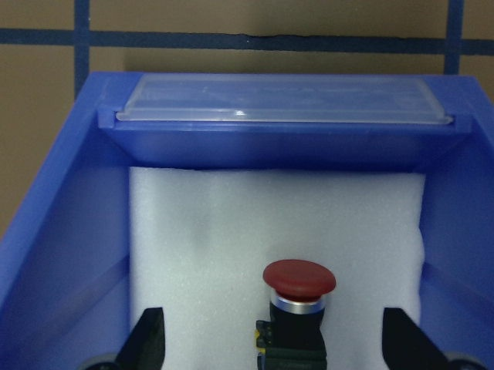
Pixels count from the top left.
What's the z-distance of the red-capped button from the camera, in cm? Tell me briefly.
The red-capped button has a depth from the camera of 17.9 cm.

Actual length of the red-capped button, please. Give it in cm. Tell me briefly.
Physically, the red-capped button is about 3.6 cm in length.

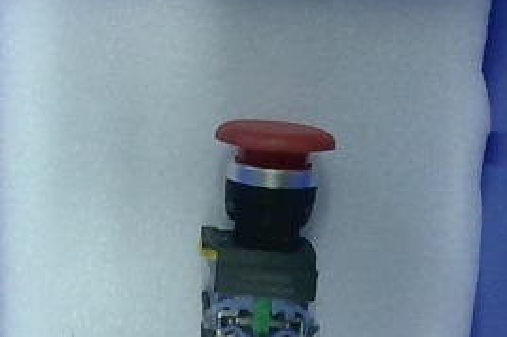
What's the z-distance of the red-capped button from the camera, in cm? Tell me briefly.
The red-capped button has a depth from the camera of 26.7 cm.

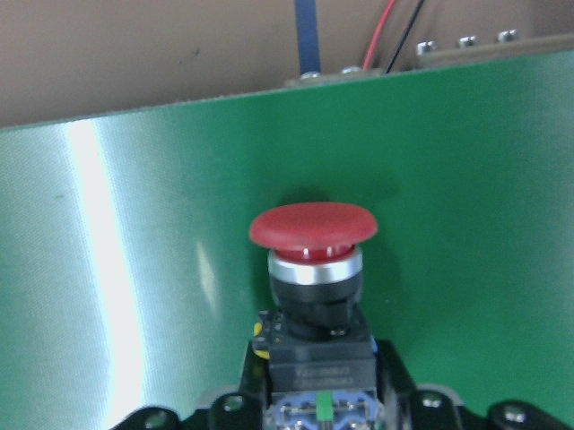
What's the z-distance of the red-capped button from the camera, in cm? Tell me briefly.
The red-capped button has a depth from the camera of 12.7 cm.

